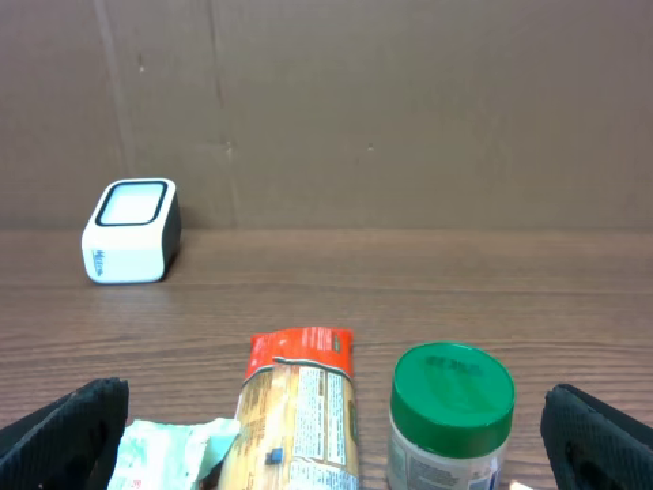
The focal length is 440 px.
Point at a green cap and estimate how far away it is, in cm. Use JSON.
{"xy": [453, 389], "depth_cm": 23.4}
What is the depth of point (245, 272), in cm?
52.6
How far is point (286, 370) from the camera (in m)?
0.317
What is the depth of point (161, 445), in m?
0.268
